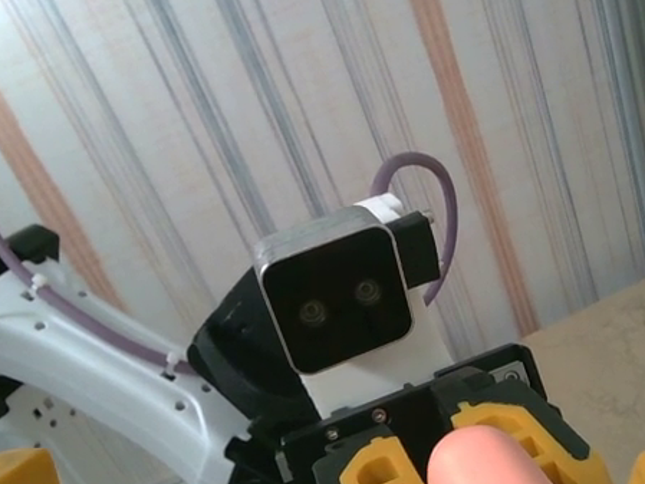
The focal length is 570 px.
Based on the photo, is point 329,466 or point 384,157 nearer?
point 329,466

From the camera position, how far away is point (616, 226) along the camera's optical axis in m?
0.842

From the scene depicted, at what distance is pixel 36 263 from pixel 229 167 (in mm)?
392

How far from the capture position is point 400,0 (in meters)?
0.714

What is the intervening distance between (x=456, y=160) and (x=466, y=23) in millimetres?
173

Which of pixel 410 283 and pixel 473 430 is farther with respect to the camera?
pixel 410 283

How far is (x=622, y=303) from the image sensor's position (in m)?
0.763

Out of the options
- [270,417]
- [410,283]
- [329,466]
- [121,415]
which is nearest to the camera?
[329,466]

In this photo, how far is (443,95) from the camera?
0.752 m

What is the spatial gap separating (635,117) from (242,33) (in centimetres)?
54.5

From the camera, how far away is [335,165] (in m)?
0.753

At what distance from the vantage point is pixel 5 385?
0.375 m

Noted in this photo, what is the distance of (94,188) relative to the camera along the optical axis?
0.709 meters

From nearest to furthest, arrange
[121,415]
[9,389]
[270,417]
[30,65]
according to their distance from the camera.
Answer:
1. [270,417]
2. [121,415]
3. [9,389]
4. [30,65]

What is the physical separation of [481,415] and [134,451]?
2.499 ft

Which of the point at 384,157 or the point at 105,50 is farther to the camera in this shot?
the point at 384,157

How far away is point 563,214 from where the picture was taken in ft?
2.705

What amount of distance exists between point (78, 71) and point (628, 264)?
0.816 m

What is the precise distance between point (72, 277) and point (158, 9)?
16.74 inches

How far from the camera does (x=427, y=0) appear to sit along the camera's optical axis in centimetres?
71.9

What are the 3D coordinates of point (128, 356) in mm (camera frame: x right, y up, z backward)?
(-111, -66, -322)

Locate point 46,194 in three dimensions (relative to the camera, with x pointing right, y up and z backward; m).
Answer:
(-0.337, 0.057, -0.702)

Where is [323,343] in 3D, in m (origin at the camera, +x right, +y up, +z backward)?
(0.001, -0.031, -0.172)
